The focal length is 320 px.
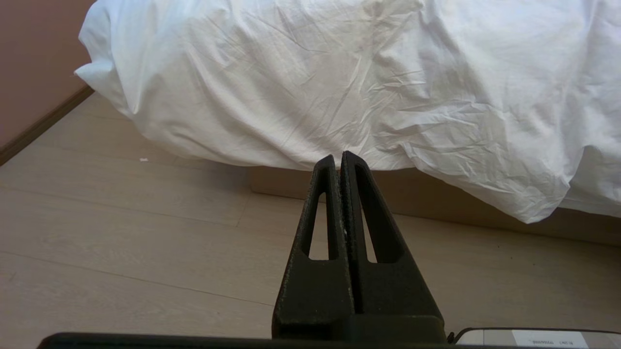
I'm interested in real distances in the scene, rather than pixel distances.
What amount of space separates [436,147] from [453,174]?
5.7 centimetres

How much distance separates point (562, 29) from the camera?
0.438 meters

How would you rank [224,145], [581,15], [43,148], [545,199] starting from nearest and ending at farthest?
[581,15] < [545,199] < [224,145] < [43,148]

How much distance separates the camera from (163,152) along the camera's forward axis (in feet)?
3.708

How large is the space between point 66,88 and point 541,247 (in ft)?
5.819

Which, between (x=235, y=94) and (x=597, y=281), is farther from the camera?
(x=597, y=281)

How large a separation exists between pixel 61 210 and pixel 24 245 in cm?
12.8

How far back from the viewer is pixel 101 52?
2.117ft

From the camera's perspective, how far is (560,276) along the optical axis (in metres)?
0.804

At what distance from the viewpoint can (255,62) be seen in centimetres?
54.6

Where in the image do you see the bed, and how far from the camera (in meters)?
[437, 203], 0.871 meters

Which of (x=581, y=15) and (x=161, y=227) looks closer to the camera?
(x=581, y=15)

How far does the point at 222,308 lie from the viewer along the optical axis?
753mm

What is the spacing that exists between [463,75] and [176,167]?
3.032 feet

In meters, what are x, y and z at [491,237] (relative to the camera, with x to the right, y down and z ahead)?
(0.500, 0.164, 0.885)

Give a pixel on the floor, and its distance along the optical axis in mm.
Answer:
(121,232), 901 mm

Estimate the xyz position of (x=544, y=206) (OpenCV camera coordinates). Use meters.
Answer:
(0.384, 0.046, 0.524)

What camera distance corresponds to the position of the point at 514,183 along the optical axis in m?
0.504

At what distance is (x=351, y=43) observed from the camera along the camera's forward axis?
0.509 m
